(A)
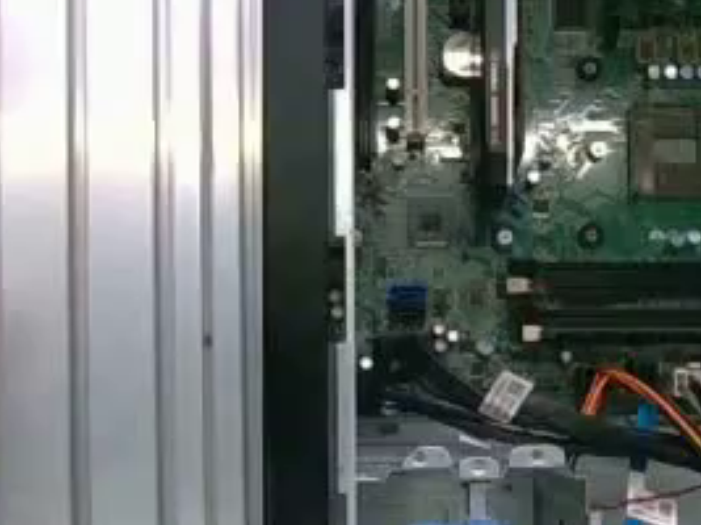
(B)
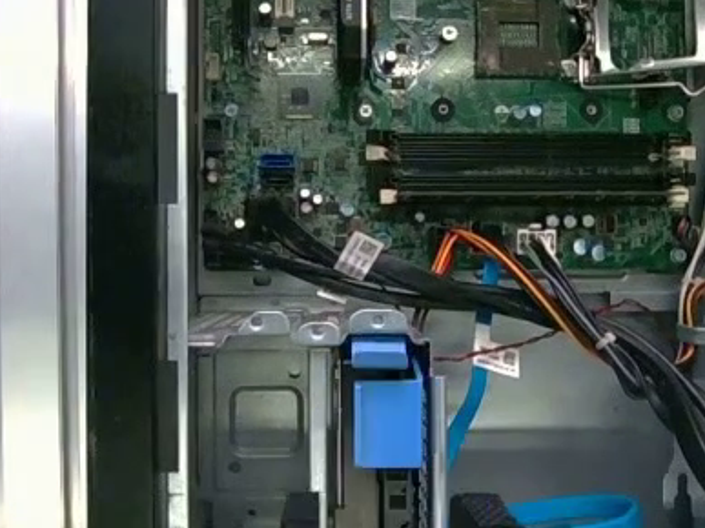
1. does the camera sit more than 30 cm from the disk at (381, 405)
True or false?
False.
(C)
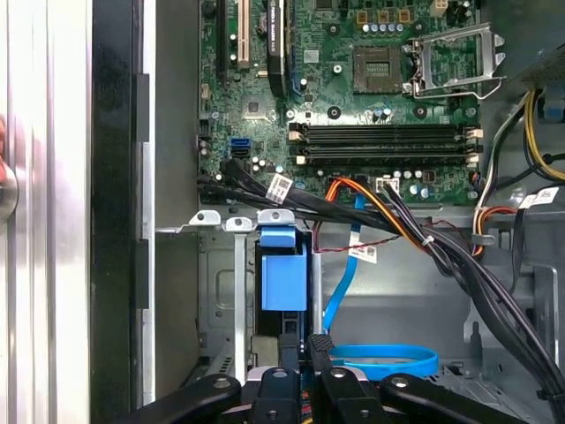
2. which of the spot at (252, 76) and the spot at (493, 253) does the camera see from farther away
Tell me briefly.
Probably the spot at (252, 76).
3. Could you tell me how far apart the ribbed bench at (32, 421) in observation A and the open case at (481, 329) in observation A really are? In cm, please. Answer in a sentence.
It's about 21.0 cm.
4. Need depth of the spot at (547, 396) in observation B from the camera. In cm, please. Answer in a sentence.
I'd say 38.0 cm.
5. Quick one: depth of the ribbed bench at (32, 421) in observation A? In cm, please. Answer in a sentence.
The ribbed bench at (32, 421) in observation A sits about 48.3 cm away.
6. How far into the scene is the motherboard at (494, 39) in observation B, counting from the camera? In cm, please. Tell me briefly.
Approximately 36.0 cm.
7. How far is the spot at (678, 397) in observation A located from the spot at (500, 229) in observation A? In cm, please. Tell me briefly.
Somewhere around 10.8 cm.
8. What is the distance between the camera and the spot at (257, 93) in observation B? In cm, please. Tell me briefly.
35.6 cm from the camera.
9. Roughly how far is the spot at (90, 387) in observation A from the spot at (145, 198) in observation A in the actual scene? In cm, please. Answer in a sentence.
I'd say 9.0 cm.
